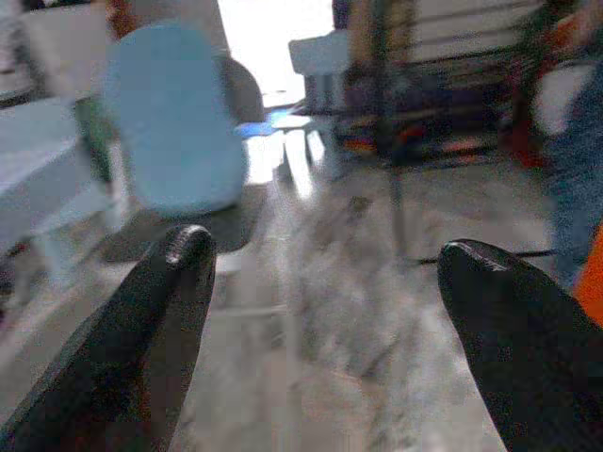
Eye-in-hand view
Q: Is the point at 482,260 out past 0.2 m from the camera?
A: No
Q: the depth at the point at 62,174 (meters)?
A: 0.390
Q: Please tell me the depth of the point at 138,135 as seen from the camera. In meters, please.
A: 0.876
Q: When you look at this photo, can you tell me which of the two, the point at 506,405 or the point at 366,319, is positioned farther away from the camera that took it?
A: point at 366,319
